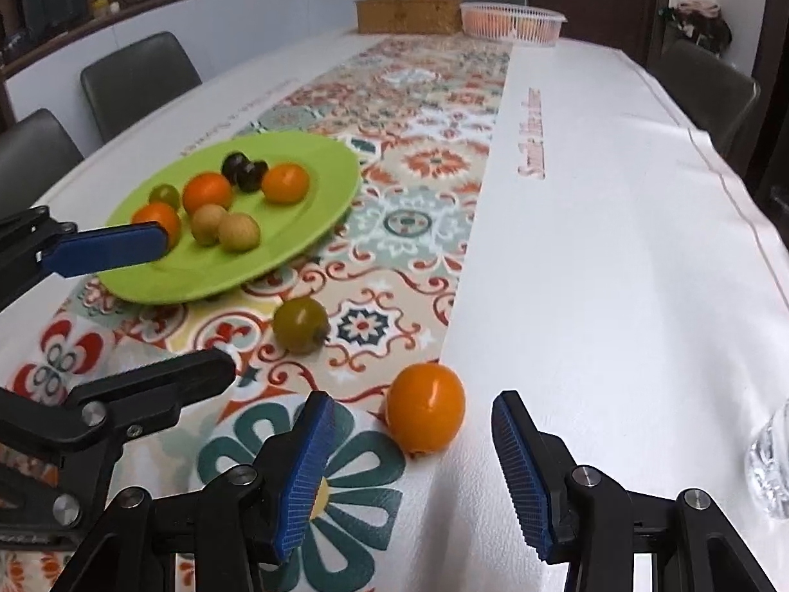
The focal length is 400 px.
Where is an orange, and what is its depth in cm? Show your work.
Pixel: (426, 407)
Endpoints: (383, 415), (466, 403)
Size in pixels = √((466 - 383)² + (415 - 403)²) = 84 px
True size ≈ 3.3 cm
Distance = focal length · true size / size in pixels = 400 · 3.3 / 84 = 15.7 cm
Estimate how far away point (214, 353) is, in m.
0.111
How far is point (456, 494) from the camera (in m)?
0.144
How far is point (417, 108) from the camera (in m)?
0.423
